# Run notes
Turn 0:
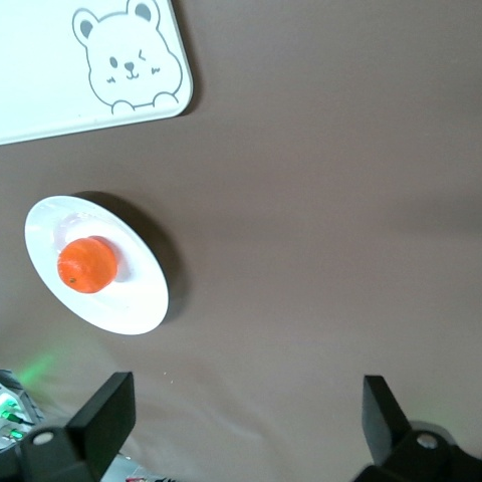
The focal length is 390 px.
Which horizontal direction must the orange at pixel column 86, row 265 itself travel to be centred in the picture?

right

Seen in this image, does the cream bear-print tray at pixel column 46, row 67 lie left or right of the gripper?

left

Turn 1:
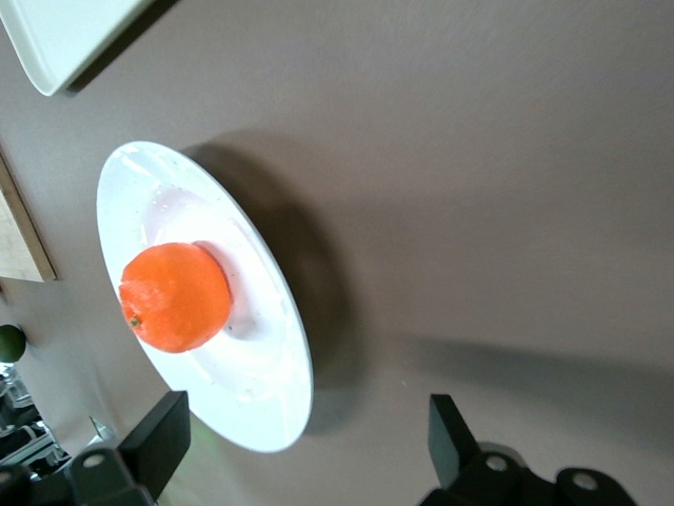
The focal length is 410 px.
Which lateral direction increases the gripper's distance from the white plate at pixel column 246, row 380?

right

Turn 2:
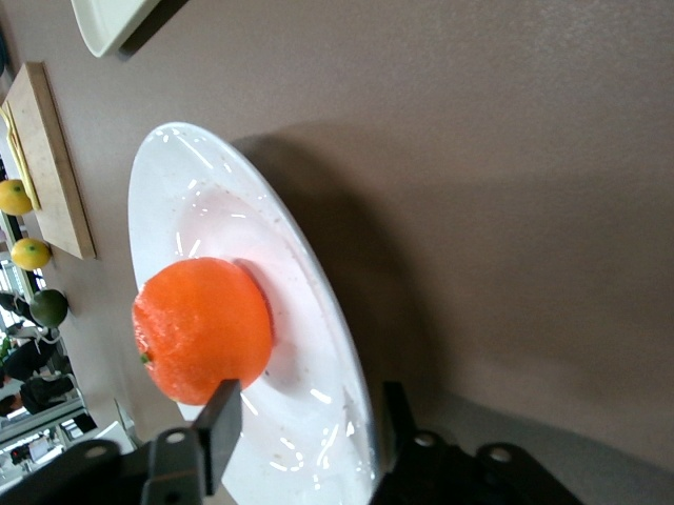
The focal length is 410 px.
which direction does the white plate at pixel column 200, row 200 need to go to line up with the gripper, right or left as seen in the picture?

right

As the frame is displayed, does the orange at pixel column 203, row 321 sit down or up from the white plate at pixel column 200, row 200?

down

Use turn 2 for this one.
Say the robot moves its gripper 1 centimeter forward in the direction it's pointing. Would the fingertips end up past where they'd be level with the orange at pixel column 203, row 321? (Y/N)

N

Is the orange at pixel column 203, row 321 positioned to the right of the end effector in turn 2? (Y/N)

N

